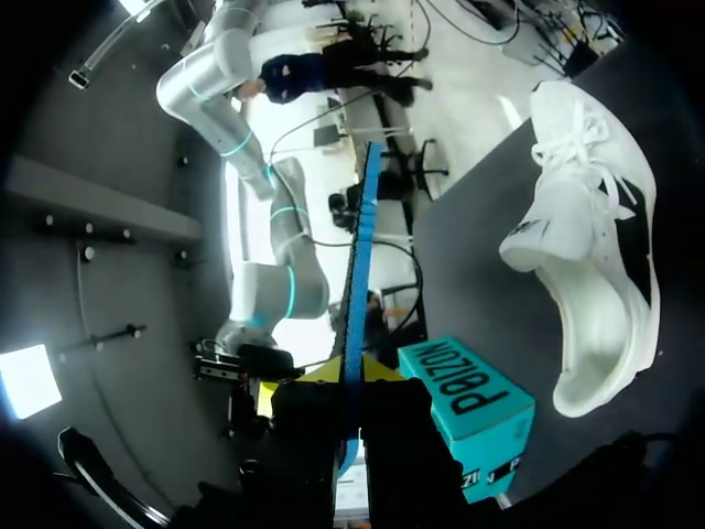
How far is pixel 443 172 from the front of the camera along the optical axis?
6.288 ft

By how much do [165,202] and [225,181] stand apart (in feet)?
3.025

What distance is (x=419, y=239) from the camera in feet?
2.650

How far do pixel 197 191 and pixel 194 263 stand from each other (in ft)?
3.640

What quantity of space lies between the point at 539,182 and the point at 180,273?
342.2 cm

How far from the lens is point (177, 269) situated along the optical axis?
8.083ft

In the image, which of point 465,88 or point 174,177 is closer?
point 465,88

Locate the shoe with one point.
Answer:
[584, 254]

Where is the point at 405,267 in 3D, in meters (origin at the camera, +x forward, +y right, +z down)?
(3.200, 0.736, -0.043)

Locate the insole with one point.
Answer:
(361, 254)

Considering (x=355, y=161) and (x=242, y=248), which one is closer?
(x=355, y=161)

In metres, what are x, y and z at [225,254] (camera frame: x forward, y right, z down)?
(2.725, -1.679, -0.214)

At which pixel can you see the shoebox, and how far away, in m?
(474, 408), 0.289 m

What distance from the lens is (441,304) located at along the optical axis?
2.214 ft

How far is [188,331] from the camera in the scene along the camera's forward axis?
2.467 metres

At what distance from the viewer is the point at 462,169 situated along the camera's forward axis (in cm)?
162.6

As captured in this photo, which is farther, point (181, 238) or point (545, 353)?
point (181, 238)

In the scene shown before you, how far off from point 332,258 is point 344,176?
1198 mm

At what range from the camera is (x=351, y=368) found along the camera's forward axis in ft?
0.266

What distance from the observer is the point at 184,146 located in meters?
2.628
